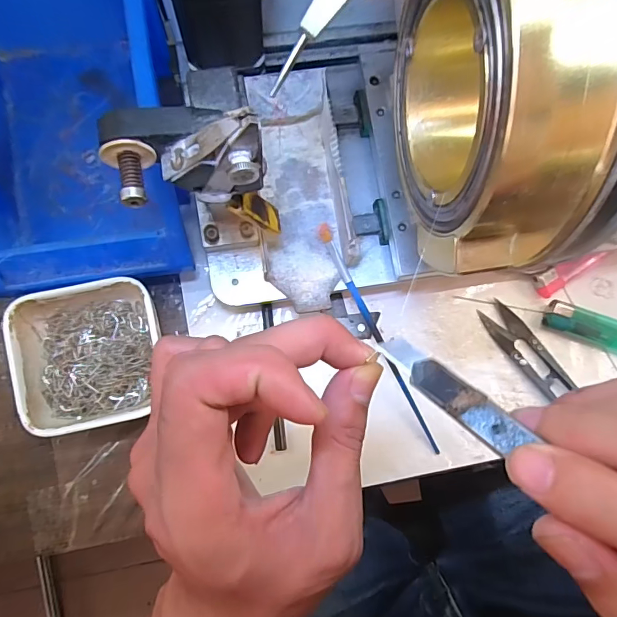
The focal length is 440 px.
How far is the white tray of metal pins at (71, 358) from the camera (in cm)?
26.6
